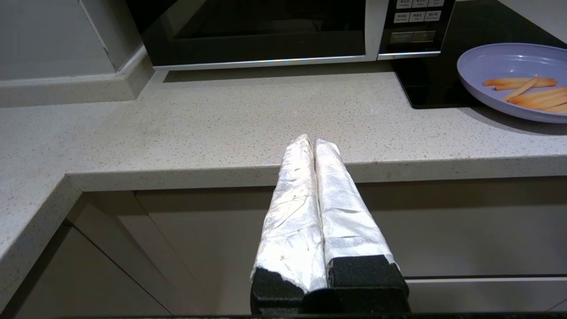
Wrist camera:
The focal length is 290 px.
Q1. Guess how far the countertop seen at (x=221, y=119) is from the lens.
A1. About 42.7cm

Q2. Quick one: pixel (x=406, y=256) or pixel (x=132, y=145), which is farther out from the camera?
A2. Pixel (x=406, y=256)

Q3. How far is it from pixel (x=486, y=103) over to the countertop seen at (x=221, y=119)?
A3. About 36.4cm

